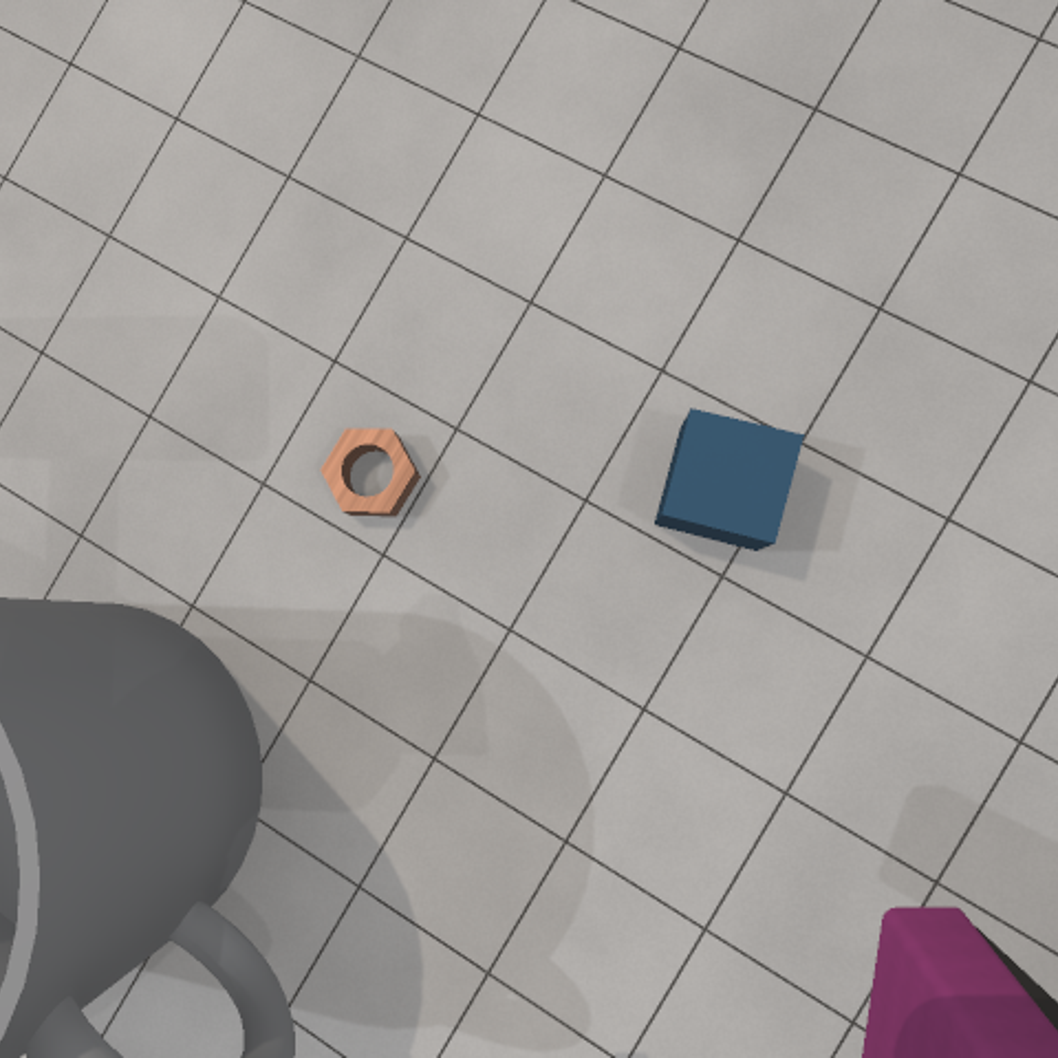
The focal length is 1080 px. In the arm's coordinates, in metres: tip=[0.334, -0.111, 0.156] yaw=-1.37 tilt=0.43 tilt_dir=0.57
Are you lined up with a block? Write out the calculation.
Block: pixel (728, 479)
Where the gripper would land: (508, 767)
Error right in the picture ≈ 0.047 m
Error up in the picture ≈ 0.061 m
Picture right, in the arm's axes = (cos(yaw), sin(yaw)) = (cos(-1.37), sin(-1.37)) = (0.199, -0.980)
Picture up, in the arm's axes = (-sin(yaw), cos(yaw)) = (0.980, 0.199)
Move = error right × picture right + error up × picture up = 0.047 × (0.199, -0.980) + 0.061 × (0.980, 0.199) = (0.069, -0.034) m
Goal = tip + move = (0.334, -0.111) + (0.069, -0.034) = (0.403, -0.145) m
Distance to move = √(0.069² + (-0.034)²) = 0.077 m
Lined up (within 0.02 m)? 0.077 ≥ 0.02, so no
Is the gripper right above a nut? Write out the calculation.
Nut: pixel (347, 459)
Where the gripper would land: (508, 767)
Error right in the picture ≈ -0.035 m
Error up in the picture ≈ 0.072 m
Picture right, in the arm's axes = (cos(yaw), sin(yaw)) = (cos(-1.37), sin(-1.37)) = (0.199, -0.980)
Picture up, in the arm's axes = (-sin(yaw), cos(yaw)) = (0.980, 0.199)
Move = error right × picture right + error up × picture up = -0.035 × (0.199, -0.980) + 0.072 × (0.980, 0.199) = (0.064, 0.049) m
Goal = tip + move = (0.334, -0.111) + (0.064, 0.049) = (0.398, -0.062) m
Distance to move = √(0.064² + 0.049²) = 0.081 m
Lined up (within 0.02 m)? 0.081 ≥ 0.02, so no
